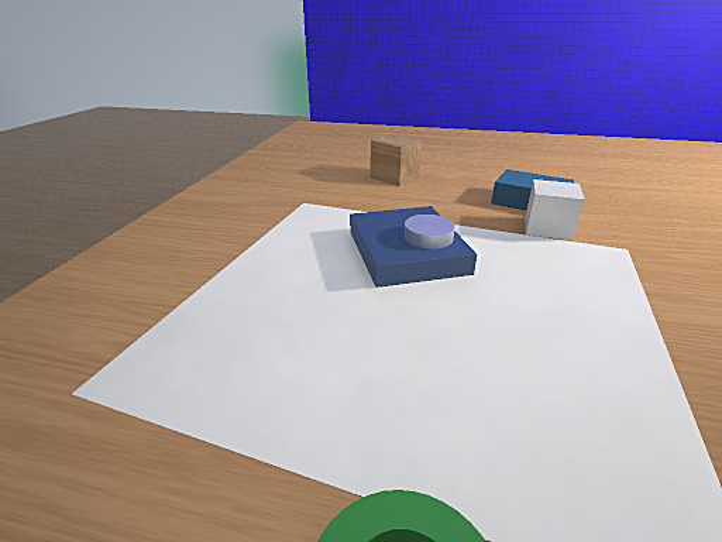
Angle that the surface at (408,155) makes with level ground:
90 degrees
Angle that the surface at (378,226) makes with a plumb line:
90 degrees
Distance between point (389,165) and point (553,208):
173mm
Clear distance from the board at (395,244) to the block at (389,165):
93mm
